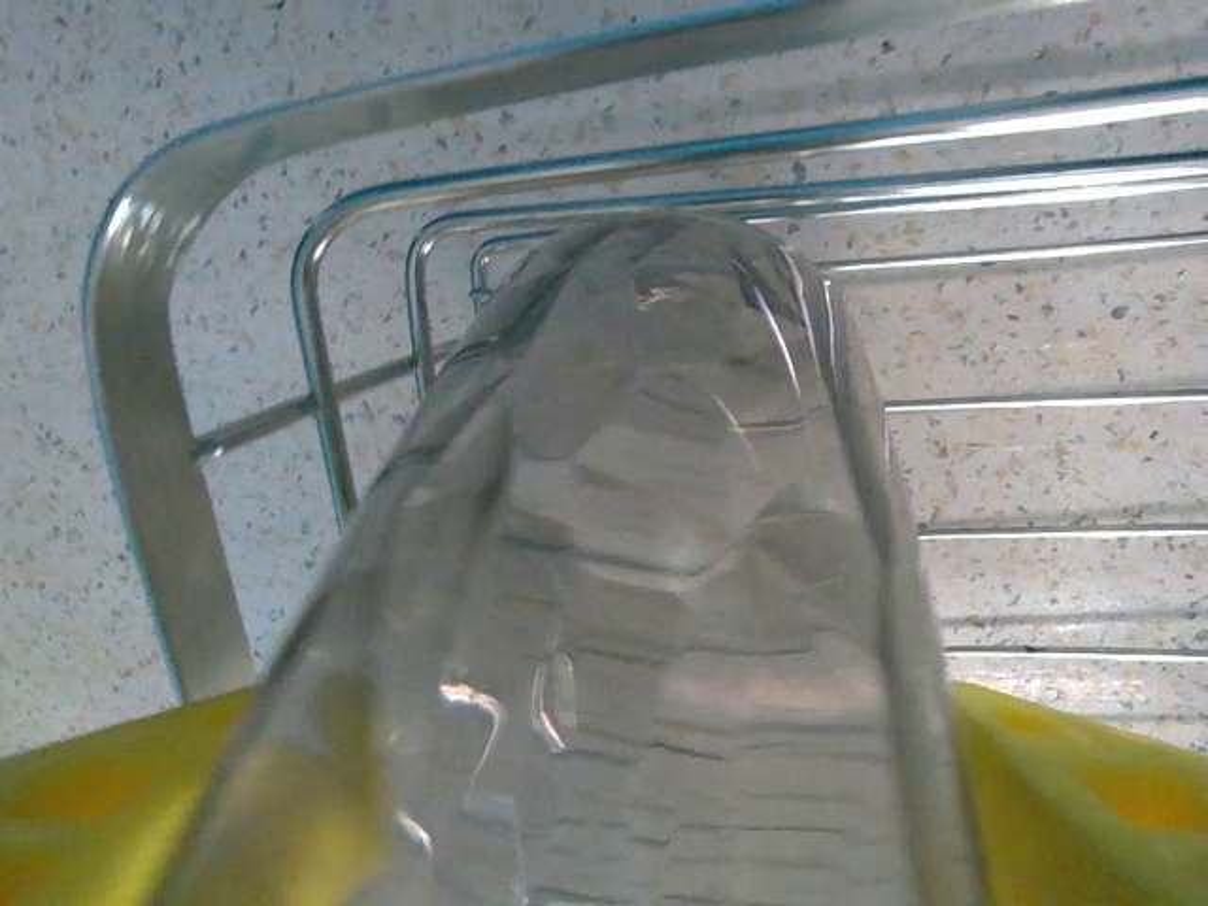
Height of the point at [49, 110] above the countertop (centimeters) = 0
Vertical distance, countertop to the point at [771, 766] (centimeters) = 11
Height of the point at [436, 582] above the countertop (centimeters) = 11
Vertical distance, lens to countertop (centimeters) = 18
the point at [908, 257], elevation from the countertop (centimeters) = 0
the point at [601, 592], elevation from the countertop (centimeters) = 11
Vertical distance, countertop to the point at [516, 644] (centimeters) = 11
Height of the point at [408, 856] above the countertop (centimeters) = 12
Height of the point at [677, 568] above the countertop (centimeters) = 10
